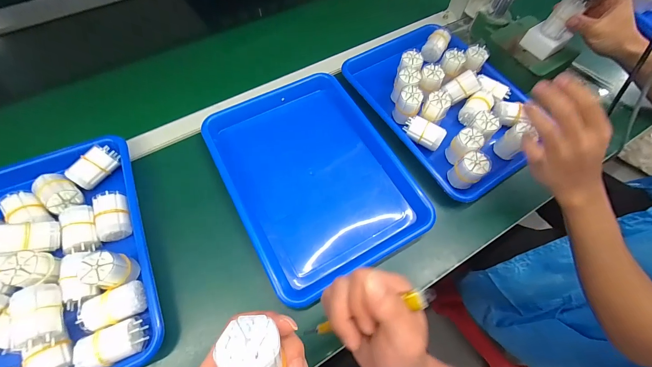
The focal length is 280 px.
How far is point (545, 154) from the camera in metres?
0.336

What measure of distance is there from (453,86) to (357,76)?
169 millimetres

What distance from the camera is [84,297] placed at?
34.0 cm

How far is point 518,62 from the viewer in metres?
0.524

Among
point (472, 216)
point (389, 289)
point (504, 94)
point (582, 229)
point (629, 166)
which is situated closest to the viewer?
point (389, 289)

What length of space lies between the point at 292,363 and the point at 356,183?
0.298 m

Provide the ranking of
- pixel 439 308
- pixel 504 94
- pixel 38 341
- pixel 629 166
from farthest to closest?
pixel 629 166 → pixel 439 308 → pixel 504 94 → pixel 38 341

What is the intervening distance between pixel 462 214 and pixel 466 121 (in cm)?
40.1

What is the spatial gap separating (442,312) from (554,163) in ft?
2.855

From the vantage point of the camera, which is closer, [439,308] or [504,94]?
[504,94]

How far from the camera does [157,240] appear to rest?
0.377 metres

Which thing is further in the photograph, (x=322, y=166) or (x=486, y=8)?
(x=486, y=8)

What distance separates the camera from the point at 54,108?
0.539m

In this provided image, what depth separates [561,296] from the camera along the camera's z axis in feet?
1.769

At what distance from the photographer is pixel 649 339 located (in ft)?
1.103

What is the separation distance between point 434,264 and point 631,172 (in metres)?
1.198

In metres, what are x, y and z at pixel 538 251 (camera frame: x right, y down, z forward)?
(0.416, 0.132, 0.545)

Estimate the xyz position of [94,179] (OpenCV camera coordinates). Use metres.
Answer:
(-0.337, -0.005, 0.406)

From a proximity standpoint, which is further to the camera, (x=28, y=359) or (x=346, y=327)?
(x=28, y=359)

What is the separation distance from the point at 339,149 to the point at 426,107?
0.157 metres

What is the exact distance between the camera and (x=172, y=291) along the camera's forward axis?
370 mm

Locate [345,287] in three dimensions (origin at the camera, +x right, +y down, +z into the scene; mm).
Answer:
(16, 87, 234)

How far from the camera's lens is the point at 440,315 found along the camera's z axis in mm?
1041
